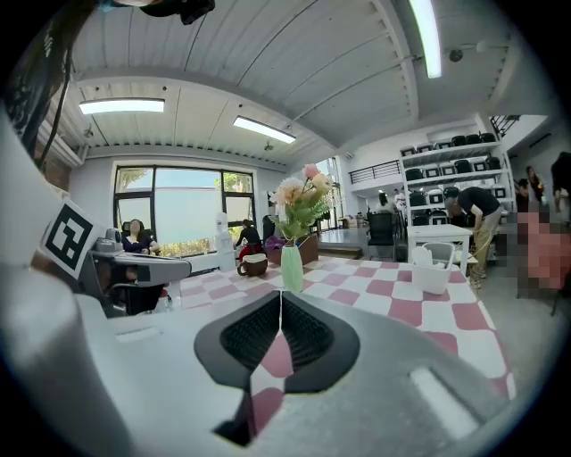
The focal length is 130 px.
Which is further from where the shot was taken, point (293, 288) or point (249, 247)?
point (249, 247)

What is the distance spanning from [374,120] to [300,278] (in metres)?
3.432

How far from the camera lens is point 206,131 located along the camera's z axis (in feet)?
6.914

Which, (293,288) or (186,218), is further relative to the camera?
(186,218)

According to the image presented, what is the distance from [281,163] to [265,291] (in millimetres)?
4446

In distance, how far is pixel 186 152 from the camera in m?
2.422

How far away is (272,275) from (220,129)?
2.890 metres

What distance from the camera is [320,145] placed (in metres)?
3.188

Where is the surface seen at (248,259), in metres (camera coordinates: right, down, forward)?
(-0.124, 0.125, 0.476)

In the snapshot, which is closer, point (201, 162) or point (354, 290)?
point (354, 290)

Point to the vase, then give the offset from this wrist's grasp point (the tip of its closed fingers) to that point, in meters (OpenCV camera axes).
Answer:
[292, 270], offset (0.031, 0.056, 0.210)

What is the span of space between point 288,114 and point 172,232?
3.372 m

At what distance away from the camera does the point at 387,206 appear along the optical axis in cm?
259.2

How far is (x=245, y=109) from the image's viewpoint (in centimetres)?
176.8

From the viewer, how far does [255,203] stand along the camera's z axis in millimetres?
3861

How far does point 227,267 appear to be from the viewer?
110.88 inches

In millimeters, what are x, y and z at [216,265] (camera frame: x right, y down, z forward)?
(-1558, 957, 2926)

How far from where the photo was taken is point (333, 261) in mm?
537
